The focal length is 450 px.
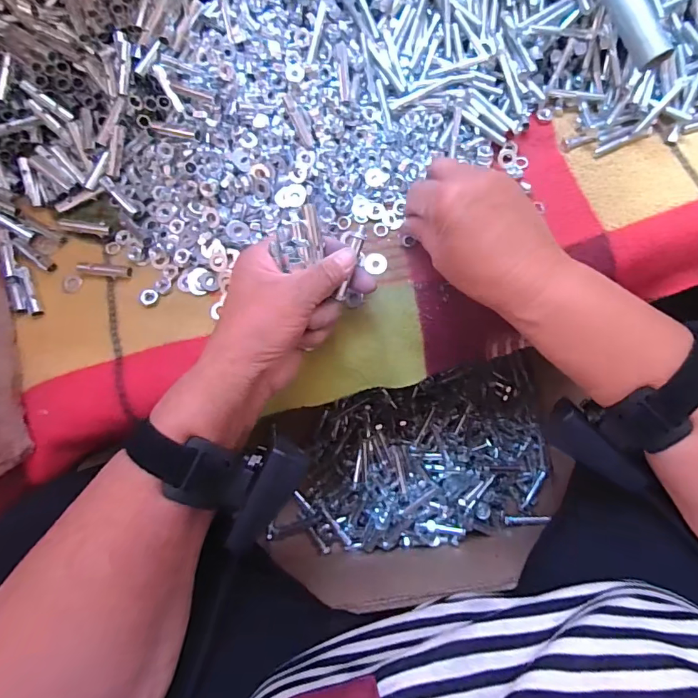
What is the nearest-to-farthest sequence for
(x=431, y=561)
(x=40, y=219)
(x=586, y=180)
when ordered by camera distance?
(x=586, y=180)
(x=40, y=219)
(x=431, y=561)

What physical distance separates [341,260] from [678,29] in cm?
35.5

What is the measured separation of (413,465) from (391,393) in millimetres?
89

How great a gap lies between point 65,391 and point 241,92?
277 mm

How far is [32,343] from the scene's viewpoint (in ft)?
1.292

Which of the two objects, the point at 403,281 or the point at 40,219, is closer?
the point at 403,281

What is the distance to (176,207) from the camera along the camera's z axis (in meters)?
0.389

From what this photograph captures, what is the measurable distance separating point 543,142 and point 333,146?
0.608ft

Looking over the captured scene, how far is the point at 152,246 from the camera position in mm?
390

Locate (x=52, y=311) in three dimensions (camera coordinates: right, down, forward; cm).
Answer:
(-25.0, -3.5, 39.9)

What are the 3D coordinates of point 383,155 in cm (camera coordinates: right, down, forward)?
(3.1, -16.7, 36.5)

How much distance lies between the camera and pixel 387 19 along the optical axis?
0.365 m

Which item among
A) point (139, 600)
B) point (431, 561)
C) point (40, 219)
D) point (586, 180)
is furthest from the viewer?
point (431, 561)

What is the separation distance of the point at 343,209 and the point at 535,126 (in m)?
0.187

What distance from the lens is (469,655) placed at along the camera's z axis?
27.2 cm

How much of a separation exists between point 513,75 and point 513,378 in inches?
14.51

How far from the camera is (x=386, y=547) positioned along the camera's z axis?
1.776 feet

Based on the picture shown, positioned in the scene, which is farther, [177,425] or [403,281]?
[403,281]

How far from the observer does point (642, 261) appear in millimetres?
351

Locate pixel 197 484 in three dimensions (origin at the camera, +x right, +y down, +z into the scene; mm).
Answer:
(-86, 76, 277)

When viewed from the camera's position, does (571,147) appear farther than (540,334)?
Yes

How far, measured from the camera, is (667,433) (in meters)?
0.255

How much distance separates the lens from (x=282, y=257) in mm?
305
